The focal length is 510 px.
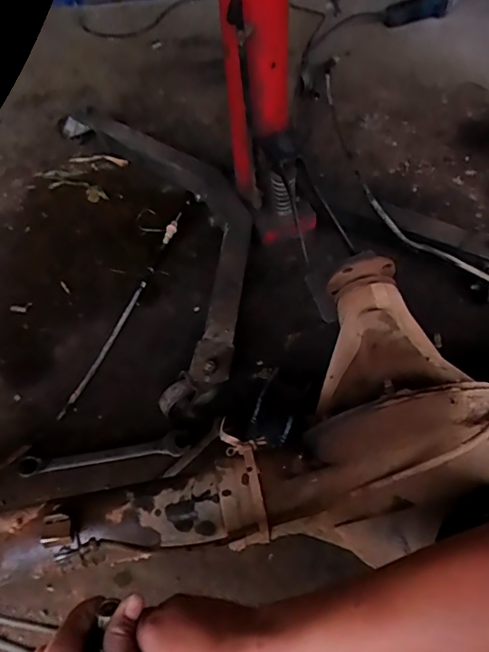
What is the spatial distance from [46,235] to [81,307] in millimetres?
201

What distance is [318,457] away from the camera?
1.777 ft

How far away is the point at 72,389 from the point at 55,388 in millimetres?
33

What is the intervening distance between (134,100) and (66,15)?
0.44 m

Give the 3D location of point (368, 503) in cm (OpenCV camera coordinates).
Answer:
(11.7, 16.8, 47.9)

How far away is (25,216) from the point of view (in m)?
1.05

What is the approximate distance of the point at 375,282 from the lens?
2.173 feet

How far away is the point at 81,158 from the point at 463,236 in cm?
82.5

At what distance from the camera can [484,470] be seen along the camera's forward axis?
463mm

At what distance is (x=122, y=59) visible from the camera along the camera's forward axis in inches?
54.64

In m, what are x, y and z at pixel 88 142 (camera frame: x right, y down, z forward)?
(-0.355, -0.416, 1.151)

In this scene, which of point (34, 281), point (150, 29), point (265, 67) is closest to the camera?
point (265, 67)

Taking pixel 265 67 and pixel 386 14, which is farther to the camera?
pixel 386 14

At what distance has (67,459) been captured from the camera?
76.0cm

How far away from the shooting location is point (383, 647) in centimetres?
31.4

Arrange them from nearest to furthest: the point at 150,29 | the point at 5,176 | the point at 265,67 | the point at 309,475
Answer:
the point at 309,475
the point at 265,67
the point at 5,176
the point at 150,29

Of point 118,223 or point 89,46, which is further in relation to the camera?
point 89,46

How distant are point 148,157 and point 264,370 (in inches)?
21.59

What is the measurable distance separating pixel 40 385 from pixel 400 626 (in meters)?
0.68

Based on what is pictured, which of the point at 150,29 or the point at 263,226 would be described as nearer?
the point at 263,226

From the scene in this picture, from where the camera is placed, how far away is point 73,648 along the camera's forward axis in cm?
36.8

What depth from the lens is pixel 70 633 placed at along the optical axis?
0.38m

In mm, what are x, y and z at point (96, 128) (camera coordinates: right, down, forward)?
(-323, -432, 1106)
